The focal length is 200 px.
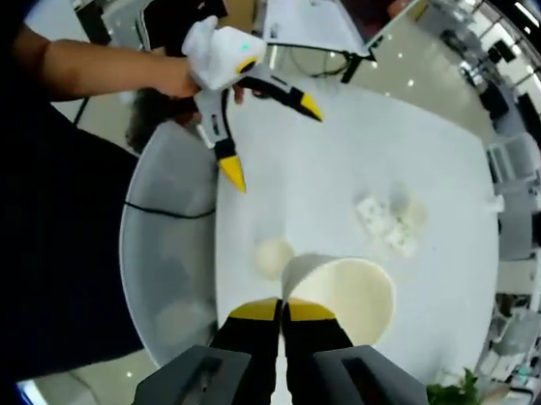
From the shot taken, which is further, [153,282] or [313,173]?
[313,173]

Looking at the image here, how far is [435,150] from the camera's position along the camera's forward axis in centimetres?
52.0

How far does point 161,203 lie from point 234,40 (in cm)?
28.4

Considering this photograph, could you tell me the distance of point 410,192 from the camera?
1.554 feet

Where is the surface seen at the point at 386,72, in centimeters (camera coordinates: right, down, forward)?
(128.5, -149.4, 169.3)

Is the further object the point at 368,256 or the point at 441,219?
the point at 441,219

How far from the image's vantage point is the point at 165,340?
274mm

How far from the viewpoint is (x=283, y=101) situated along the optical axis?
263mm

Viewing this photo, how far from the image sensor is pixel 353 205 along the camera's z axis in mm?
449

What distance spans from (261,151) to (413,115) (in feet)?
1.817

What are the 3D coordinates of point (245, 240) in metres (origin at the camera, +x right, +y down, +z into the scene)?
(-0.052, 0.077, 0.414)

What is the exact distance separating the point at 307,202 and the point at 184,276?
0.305 meters

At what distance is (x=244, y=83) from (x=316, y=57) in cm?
147.8

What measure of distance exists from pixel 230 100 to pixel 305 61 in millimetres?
1165

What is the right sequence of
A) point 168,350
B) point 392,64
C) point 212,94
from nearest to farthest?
point 212,94
point 168,350
point 392,64

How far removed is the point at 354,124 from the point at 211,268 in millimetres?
513

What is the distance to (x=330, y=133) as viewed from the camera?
18.98 inches

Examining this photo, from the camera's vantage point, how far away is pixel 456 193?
49.8cm

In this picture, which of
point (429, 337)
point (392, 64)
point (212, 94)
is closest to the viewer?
point (212, 94)

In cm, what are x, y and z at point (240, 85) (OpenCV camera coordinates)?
(-4.2, -16.0, 24.6)

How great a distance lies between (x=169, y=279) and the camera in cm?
33.9

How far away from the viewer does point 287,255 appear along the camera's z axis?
1.093 feet
